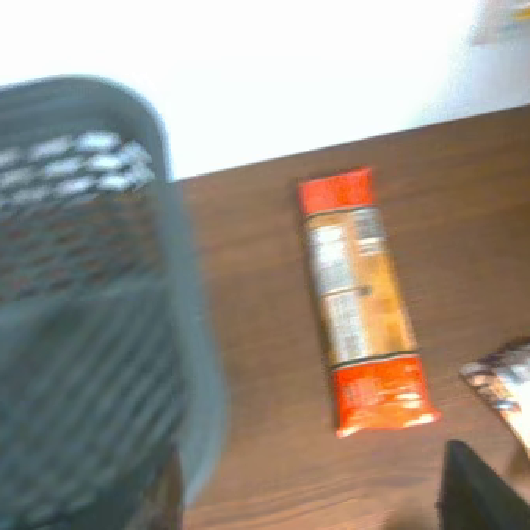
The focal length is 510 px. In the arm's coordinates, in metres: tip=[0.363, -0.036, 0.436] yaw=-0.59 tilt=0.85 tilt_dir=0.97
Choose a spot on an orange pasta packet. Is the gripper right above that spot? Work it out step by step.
Orange pasta packet: pixel (381, 397)
Where the gripper would land: (311, 500)
Gap right in the picture: about 0.070 m
Gap up in the picture: about 0.097 m
Picture right, in the arm's axes = (cos(yaw), sin(yaw)) = (cos(-0.59), sin(-0.59)) = (0.831, -0.556)
Picture up, in the arm's axes = (-sin(yaw), cos(yaw)) = (0.556, 0.831)
Move = gap right * picture right + gap up * picture up = 0.070 * (0.831, -0.556) + 0.097 * (0.556, 0.831) = (0.112, 0.042) m
Goal = tip + move = (0.363, -0.036) + (0.112, 0.042) = (0.475, 0.006) m
Length of the move = sqrt(0.112^2 + 0.042^2) = 0.120 m
Lined up (within 0.02 m)? 0.120 >= 0.02, so no
